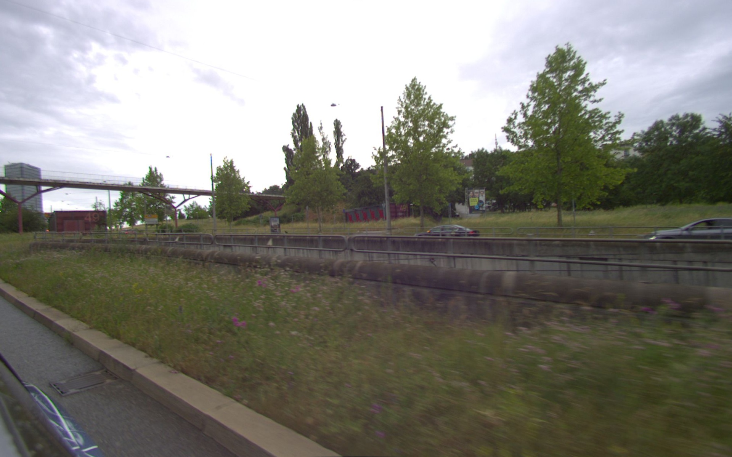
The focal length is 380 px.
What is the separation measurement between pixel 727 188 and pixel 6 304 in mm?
59980

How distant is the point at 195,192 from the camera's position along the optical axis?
67.2 metres

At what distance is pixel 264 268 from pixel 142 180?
76.0 m

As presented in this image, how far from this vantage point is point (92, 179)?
179ft

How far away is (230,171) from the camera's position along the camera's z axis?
185 feet

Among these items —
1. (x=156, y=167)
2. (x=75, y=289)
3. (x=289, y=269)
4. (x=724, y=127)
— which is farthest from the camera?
(x=156, y=167)

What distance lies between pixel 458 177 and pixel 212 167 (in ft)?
119

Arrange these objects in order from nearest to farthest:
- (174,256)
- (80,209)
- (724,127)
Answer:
(174,256) → (80,209) → (724,127)

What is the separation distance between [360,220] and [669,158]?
40.6 metres

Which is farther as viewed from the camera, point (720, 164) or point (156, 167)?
point (156, 167)

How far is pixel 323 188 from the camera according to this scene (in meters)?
43.3

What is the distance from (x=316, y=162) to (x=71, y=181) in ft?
117

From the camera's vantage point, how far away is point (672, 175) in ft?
150

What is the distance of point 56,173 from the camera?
51.8 metres

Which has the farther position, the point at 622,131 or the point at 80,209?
the point at 80,209

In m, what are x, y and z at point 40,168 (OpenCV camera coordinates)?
(-42.33, -7.58, 50.42)

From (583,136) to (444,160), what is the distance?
35.3ft

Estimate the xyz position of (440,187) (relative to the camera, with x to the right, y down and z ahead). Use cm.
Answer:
(734, -356, 3478)

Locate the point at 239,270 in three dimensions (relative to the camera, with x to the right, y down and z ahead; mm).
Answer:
(-2686, 935, 8426)

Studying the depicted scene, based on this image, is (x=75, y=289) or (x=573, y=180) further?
(x=573, y=180)

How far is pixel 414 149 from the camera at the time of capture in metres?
31.6

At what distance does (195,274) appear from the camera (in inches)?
315

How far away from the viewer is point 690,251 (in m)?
11.3
